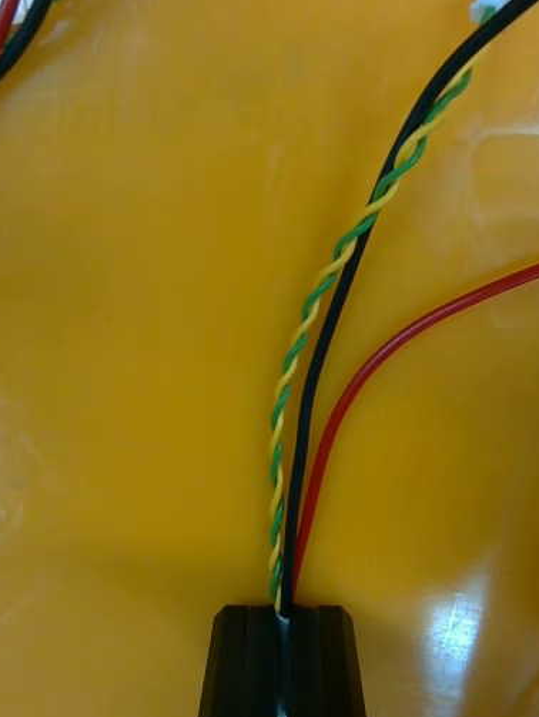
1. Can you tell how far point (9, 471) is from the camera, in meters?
0.094 m
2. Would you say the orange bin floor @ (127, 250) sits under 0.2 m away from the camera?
yes
